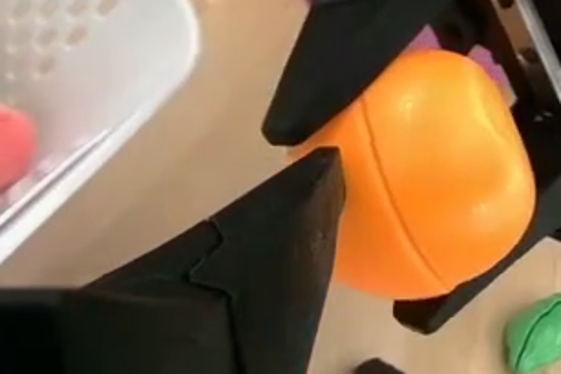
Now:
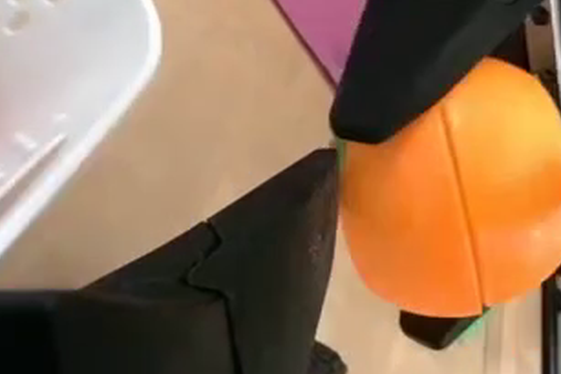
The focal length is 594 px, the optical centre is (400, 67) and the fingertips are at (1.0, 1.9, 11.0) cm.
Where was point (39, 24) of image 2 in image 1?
[93, 37]
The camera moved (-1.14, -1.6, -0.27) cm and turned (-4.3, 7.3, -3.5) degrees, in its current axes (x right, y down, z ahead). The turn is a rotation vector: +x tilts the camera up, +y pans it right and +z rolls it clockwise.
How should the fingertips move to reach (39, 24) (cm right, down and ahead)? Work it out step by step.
Same point in image 1: (93, 37)
Lens distortion: small
With the camera's turn undone = (93, 37) rotated by (4.3, -7.3, 3.5) degrees = (-9, -35)
Parallax in y = -35 - 24 = -59 px
Pixels from centre = -35 - 67 = -102 px
Depth = (focal length · move down - pixels from centre · move ahead) / parallax = (594 · (-1.6) - (-102) · (-0.27)) / (-59) = (-950.4 - 27.54) / (-59) = -977.94 / (-59) = 16.6 cm
Right of the camera = (x - centre x) · depth / focal length = (39 - 400) · 16.6 / 594 = -10.1 cm
Down from the camera = (y - centre y) · depth / focal length = (24 - 67) · 16.6 / 594 = -1.2 cm
From the fingertips = (right, down, depth) - fingertips = (-10.1, -1.2, 16.6) - (1.0, 1.9, 11.0) = (-11.1, -3.1, 5.6) cm
Is that point where the fingertips would close? no
